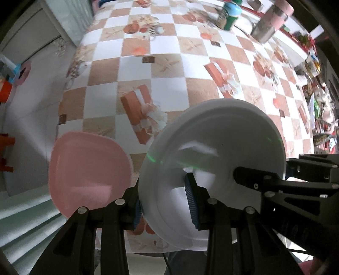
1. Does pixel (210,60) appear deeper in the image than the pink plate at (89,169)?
yes
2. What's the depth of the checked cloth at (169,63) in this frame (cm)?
It's about 22.8cm away.
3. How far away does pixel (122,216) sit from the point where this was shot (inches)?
Maybe 2.7in.
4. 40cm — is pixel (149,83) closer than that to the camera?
yes
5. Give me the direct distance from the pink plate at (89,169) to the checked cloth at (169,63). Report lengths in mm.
I'd say 251mm.
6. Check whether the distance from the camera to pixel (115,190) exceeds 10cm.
yes
